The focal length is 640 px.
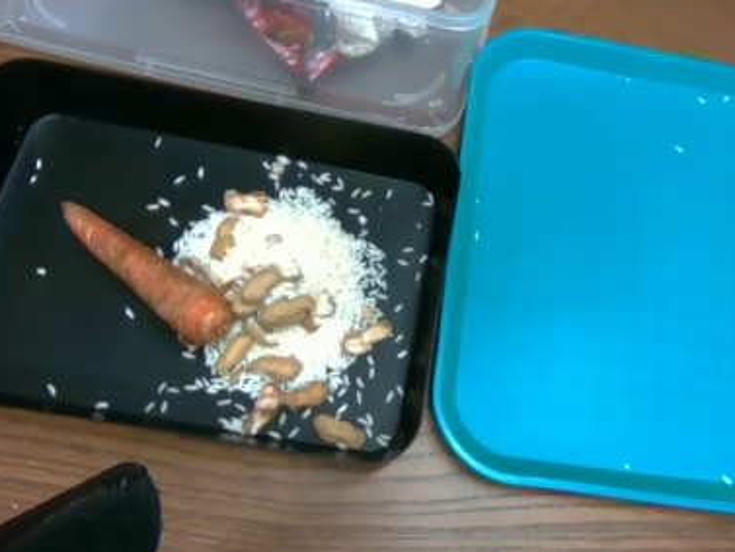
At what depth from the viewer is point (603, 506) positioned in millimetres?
329

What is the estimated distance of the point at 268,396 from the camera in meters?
0.346

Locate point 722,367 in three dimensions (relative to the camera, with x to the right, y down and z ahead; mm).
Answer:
(212, 55, 352)

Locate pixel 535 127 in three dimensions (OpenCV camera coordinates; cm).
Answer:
(11.2, -9.9, 41.1)

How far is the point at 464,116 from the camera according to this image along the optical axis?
0.405 m

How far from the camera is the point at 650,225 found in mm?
385

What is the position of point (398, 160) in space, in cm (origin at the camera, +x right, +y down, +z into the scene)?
(2.0, -6.9, 38.2)

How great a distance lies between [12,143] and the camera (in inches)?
15.65

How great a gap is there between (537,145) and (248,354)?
222mm

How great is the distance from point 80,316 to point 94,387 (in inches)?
1.58

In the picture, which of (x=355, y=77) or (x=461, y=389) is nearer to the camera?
(x=461, y=389)

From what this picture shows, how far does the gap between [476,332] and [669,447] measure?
127 millimetres

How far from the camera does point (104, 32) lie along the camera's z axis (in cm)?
42.4

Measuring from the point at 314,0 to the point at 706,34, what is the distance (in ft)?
1.029

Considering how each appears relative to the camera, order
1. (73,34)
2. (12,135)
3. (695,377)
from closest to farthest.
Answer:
(695,377)
(12,135)
(73,34)

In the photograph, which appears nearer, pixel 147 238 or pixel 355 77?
pixel 147 238

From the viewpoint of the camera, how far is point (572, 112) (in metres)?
0.416

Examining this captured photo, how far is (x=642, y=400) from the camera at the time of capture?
346 millimetres

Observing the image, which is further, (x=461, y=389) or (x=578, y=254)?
(x=578, y=254)

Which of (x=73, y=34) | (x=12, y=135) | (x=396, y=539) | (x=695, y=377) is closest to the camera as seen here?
(x=396, y=539)

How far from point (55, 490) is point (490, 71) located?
0.351 meters

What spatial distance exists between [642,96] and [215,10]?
0.933 feet

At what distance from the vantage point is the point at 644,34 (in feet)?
1.464
